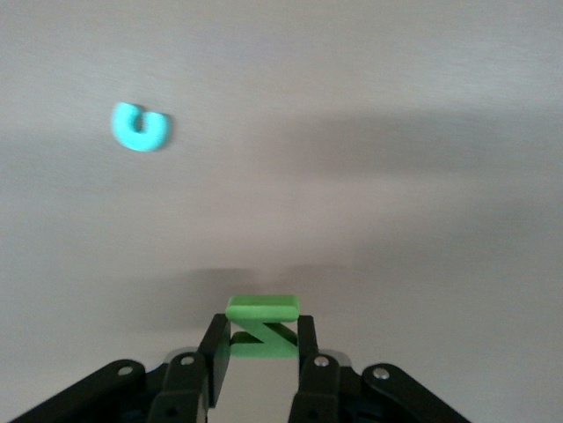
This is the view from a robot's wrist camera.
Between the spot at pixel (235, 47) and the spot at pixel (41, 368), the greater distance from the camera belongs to the spot at pixel (41, 368).
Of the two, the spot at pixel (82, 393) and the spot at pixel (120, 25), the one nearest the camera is the spot at pixel (82, 393).
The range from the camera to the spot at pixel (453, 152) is 17.7 centimeters.
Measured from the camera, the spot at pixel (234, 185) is 18.3 centimeters away.
